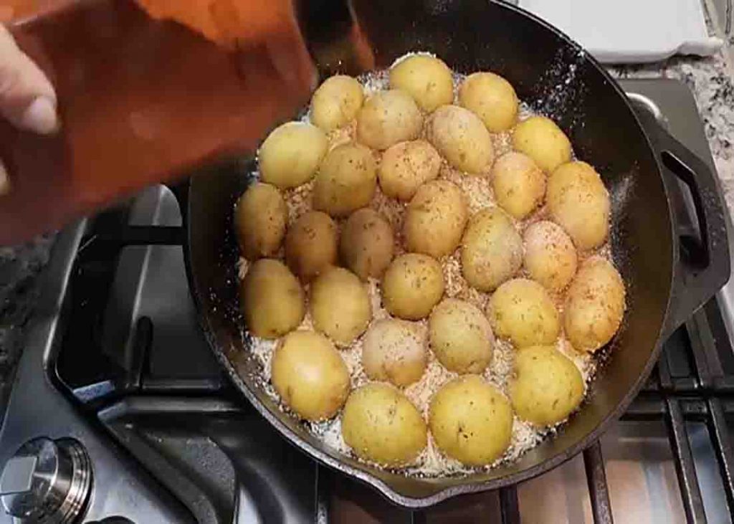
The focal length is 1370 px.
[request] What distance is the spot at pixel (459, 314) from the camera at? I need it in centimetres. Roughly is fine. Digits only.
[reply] 72
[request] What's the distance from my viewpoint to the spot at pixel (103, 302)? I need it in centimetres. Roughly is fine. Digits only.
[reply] 73
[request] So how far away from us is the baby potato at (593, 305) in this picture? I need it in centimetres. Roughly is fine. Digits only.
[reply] 72
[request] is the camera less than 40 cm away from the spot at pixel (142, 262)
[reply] no
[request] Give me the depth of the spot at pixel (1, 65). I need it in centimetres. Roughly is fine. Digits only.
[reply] 53
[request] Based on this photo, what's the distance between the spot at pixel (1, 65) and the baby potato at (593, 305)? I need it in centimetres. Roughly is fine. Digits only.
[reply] 34
